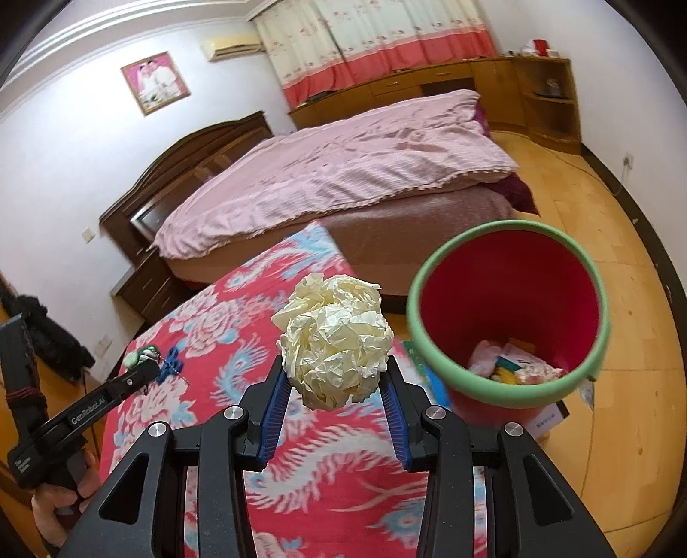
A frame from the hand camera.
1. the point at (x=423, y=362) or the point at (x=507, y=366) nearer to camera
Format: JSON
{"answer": "point at (x=423, y=362)"}
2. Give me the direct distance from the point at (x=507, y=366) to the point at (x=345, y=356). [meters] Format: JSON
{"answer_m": 0.40}
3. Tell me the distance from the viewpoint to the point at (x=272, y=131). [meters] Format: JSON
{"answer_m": 2.66}
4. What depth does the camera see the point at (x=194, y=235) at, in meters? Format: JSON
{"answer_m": 1.26}
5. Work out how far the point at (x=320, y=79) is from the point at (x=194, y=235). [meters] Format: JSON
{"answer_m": 2.62}
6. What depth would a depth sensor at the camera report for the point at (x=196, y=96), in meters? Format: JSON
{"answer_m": 1.79}
